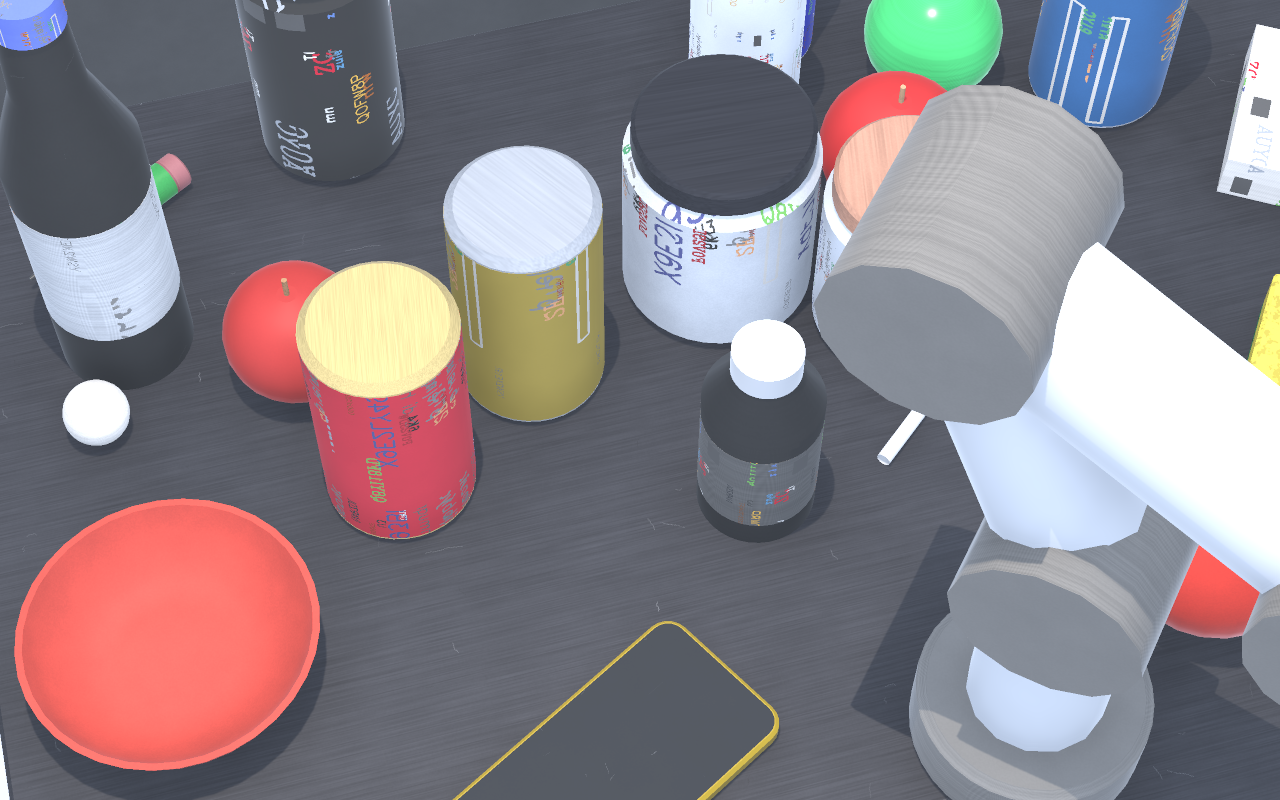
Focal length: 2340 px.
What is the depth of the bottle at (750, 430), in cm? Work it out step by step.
Physical size ≈ 5.1 cm
Edge pixels: (699, 428), (822, 434)
Size in the image = sqrt((822 - 699)^2 + (434 - 428)^2) = 123 px
Distance from the camera = focal length * physical size / size in the image = 2340 * 5.1 / 123 = 97.0 cm
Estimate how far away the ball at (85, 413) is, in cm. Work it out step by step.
Physical size ≈ 2.9 cm
Edge pixels: (62, 413), (129, 413)
Size in the image = 129 - 62 = 67 px
Distance from the camera = focal length * physical size / size in the image = 2340 * 2.9 / 67 = 101.3 cm
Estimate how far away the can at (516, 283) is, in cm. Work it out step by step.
Physical size ≈ 6.4 cm
Edge pixels: (451, 285), (603, 282)
Size in the image = sqrt((603 - 451)^2 + (285 - 282)^2) = 152 px
Distance from the camera = focal length * physical size / size in the image = 2340 * 6.4 / 152 = 98.5 cm
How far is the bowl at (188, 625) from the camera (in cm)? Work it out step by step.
Physical size ≈ 12.4 cm
Edge pixels: (23, 692), (311, 577)
Size in the image = sqrt((311 - 23)^2 + (692 - 577)^2) = 310 px
Distance from the camera = focal length * physical size / size in the image = 2340 * 12.4 / 310 = 93.6 cm
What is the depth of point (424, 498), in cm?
99.0
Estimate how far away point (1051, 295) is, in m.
0.710
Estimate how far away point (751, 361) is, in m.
0.935
